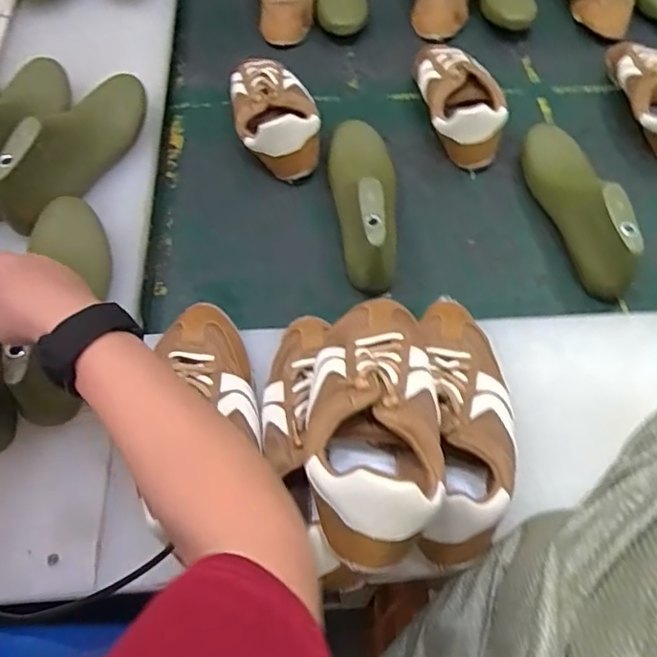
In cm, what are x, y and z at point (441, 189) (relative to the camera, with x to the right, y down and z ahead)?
(15.7, -19.3, 83.2)

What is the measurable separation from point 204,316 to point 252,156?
292mm

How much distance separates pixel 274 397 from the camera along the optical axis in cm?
53.3

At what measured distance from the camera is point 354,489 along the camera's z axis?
15.20 inches

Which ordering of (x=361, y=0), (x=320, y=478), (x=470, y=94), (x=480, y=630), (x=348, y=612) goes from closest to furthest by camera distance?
(x=320, y=478), (x=480, y=630), (x=470, y=94), (x=361, y=0), (x=348, y=612)

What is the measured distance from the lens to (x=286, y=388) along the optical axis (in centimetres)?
54.3

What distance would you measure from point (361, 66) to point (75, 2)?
0.440m

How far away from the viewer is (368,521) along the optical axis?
38.6cm

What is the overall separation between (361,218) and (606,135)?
0.436 m

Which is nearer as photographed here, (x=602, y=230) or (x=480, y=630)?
(x=480, y=630)

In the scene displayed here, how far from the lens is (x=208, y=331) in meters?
0.571

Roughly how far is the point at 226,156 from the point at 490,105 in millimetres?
357

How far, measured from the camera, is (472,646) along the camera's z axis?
17.39 inches

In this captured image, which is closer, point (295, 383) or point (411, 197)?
point (295, 383)

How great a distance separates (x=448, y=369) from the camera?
1.813 feet

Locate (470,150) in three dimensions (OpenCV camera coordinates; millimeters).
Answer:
(188, -235, 791)

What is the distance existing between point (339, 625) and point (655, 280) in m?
0.790

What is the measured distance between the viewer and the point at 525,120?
2.905ft

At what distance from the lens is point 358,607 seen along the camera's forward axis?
1.104 metres

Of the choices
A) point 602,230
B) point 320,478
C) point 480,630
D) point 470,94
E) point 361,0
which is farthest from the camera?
point 361,0

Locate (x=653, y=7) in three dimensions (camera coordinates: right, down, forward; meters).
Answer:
(0.527, -0.521, 0.978)

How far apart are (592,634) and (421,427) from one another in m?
0.171
